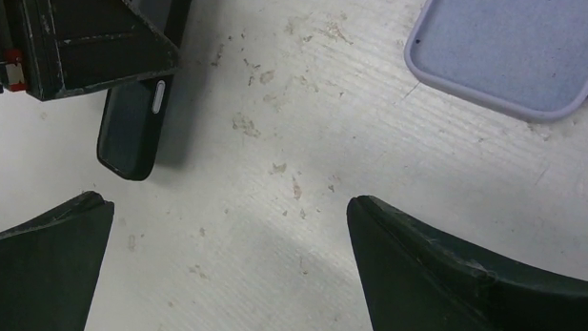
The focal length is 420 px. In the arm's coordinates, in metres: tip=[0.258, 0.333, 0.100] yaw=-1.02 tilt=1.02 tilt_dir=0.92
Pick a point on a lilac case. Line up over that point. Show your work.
Lilac case: pixel (537, 13)
Spot straight below the gripper: (316, 190)
Error right in the image ~ 0.104 m
Error up in the image ~ 0.081 m
Image right, in the arm's axes = (cos(yaw), sin(yaw)) = (cos(-1.02), sin(-1.02)) = (0.523, -0.852)
Image up, in the arm's axes = (-sin(yaw), cos(yaw)) = (0.852, 0.523)
Move = error right * image right + error up * image up = 0.104 * (0.523, -0.852) + 0.081 * (0.852, 0.523) = (0.123, -0.046) m
Target = tip + move = (0.258, 0.333) + (0.123, -0.046) = (0.381, 0.287) m
Length of the move = sqrt(0.123**2 + (-0.046)**2) = 0.131 m
Lined up before the move (within 0.02 m)? 0.131 >= 0.02, so no
